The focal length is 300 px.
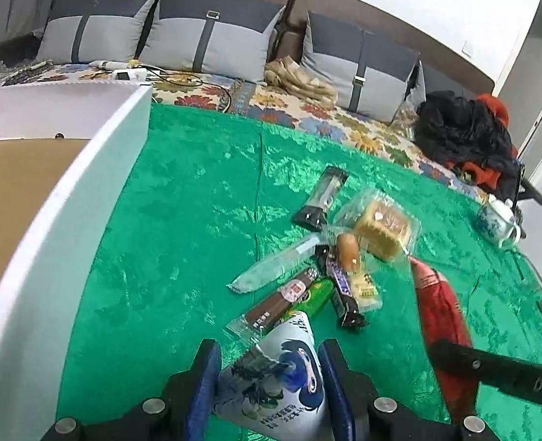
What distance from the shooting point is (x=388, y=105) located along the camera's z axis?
4.262 ft

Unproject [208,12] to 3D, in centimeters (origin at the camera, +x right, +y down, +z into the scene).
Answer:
(-25.3, -90.3, 106.3)

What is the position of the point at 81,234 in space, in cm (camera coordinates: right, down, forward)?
(-15.2, 0.5, 21.2)

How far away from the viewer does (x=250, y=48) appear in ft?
3.787

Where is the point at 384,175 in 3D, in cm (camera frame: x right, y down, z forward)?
(24.0, -10.2, 61.6)

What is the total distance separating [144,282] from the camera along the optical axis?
0.834 ft

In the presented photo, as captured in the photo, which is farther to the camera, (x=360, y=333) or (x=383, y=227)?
(x=383, y=227)

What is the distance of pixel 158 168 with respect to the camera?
0.402 meters

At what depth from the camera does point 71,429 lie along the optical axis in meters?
0.056

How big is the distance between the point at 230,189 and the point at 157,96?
62.3 centimetres

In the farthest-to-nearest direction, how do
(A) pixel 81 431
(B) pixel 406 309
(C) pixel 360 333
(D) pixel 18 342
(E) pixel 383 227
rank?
(E) pixel 383 227 → (B) pixel 406 309 → (C) pixel 360 333 → (D) pixel 18 342 → (A) pixel 81 431

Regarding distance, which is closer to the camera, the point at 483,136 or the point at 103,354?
the point at 103,354

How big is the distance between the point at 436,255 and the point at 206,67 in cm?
111.6

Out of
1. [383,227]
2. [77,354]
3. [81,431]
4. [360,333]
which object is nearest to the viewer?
[81,431]

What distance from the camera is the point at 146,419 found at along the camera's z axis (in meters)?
0.064

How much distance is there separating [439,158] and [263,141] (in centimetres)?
97.0

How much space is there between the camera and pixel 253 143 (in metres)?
0.538

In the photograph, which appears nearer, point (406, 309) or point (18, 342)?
point (18, 342)

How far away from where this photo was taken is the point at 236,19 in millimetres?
1100

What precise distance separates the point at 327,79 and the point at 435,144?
546 millimetres

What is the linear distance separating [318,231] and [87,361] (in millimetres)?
292

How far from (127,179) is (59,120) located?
177mm

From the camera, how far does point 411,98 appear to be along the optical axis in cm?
126.8
